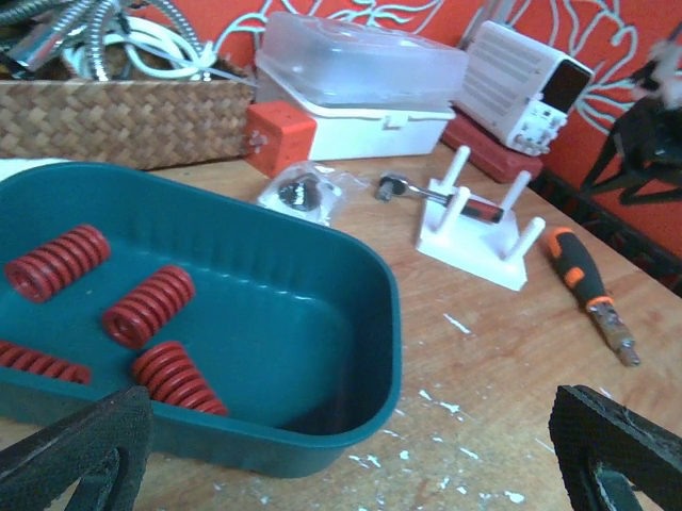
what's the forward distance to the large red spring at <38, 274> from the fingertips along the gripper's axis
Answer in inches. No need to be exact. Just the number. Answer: 6
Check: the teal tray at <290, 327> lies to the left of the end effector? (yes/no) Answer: yes
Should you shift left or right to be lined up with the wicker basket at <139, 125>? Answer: left
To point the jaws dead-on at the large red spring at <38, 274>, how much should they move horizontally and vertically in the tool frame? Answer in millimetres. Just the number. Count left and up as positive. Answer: (184, -40)
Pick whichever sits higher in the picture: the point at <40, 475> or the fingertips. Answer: the fingertips
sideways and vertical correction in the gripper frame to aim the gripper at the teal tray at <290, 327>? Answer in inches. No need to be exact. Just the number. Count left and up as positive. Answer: (2, -4)
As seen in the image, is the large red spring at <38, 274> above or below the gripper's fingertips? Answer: above
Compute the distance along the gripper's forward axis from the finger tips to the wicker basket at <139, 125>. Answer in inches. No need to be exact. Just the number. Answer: 12
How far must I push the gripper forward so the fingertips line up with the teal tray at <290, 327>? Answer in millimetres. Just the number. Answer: 180
